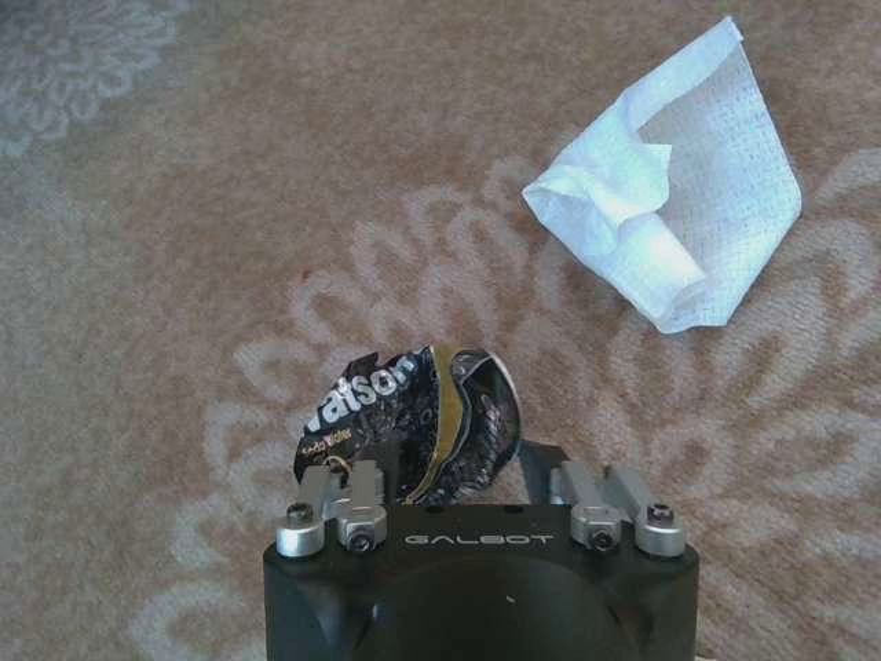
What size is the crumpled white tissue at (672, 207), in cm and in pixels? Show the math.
Physical size ~ 10.3 cm
Edges: (603, 277), (768, 112)
Size in the image = sqrt((768 - 603)**2 + (277 - 112)**2) = 233 px
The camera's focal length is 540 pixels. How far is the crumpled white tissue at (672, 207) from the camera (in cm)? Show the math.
Distance = focal length * physical size / size in the image = 540 * 10.3 / 233 = 23.9 cm
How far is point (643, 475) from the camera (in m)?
0.224
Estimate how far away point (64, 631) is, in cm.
26.0
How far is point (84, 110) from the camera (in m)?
0.454
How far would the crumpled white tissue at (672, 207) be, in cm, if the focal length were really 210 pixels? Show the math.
Distance = focal length * physical size / size in the image = 210 * 10.3 / 233 = 9.3 cm
